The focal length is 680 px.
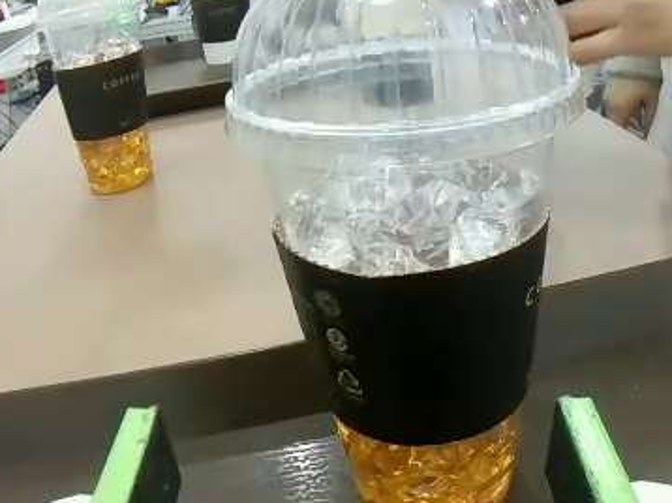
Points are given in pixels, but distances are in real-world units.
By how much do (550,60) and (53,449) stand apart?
0.831ft

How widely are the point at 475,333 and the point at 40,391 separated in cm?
19.8

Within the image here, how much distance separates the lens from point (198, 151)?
606mm

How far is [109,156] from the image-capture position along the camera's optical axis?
52.2 cm

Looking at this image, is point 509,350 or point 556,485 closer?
point 556,485

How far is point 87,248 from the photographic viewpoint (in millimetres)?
457

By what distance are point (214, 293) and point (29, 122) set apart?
1.756ft

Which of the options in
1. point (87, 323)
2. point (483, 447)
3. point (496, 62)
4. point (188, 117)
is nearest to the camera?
point (496, 62)

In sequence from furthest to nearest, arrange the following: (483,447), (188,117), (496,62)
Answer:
(188,117), (483,447), (496,62)

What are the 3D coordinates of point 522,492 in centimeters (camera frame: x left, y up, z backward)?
(-6.5, -8.9, -23.0)

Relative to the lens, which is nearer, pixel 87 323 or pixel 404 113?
pixel 404 113

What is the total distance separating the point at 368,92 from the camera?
139mm

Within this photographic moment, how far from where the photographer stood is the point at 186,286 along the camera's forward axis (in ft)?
1.30

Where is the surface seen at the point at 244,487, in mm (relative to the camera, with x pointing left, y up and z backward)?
(37, -91, -253)

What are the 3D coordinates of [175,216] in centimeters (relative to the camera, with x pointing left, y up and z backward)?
(11.7, 2.4, -48.5)

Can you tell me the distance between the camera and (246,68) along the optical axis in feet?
0.51

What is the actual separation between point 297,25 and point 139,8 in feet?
1.33

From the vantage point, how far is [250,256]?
0.42 m

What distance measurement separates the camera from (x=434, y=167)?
14.0 cm

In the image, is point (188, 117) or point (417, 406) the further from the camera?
point (188, 117)

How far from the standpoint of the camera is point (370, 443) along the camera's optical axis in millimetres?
200

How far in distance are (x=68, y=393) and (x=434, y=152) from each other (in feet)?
0.68

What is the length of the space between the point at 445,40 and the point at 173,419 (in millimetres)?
205
